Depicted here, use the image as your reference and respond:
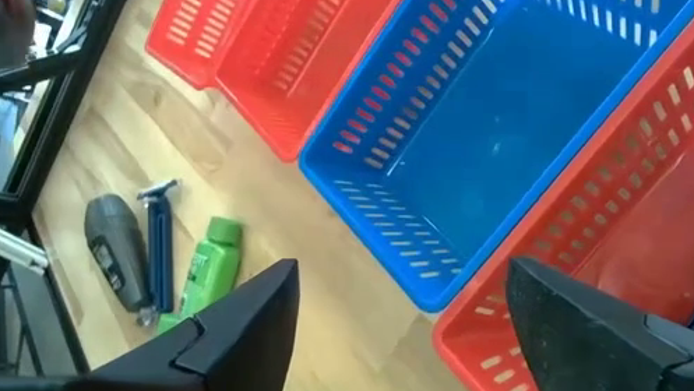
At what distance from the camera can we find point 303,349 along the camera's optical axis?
0.941 ft

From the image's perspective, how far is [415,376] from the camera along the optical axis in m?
0.237

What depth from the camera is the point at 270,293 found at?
0.085 m

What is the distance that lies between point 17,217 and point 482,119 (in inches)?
25.05

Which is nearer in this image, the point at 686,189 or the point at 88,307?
the point at 686,189

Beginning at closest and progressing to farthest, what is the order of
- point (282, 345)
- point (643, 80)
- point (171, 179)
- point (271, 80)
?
1. point (282, 345)
2. point (643, 80)
3. point (271, 80)
4. point (171, 179)

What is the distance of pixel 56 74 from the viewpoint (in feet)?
1.878

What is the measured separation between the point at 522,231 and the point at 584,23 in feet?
0.396

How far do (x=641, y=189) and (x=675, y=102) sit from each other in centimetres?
3.9

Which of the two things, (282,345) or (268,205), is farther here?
(268,205)

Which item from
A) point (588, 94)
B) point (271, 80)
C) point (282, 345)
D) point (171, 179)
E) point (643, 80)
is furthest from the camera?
point (171, 179)

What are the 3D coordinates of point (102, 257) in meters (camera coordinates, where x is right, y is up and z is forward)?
(-0.213, -0.054, 0.404)

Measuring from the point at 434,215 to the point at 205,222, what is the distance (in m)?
0.210

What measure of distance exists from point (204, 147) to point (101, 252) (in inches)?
5.12

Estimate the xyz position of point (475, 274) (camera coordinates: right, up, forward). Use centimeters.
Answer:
(5.0, -3.0, 17.2)

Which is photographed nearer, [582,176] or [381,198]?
[582,176]

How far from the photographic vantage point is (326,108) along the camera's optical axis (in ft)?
0.776

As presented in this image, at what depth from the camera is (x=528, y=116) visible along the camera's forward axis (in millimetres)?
225

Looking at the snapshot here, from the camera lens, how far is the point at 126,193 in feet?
1.552

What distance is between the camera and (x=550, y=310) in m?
0.084

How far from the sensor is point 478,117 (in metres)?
0.242

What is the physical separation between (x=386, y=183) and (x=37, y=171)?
55.0 centimetres

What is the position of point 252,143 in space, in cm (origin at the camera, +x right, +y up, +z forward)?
(-7.4, 4.1, 36.1)
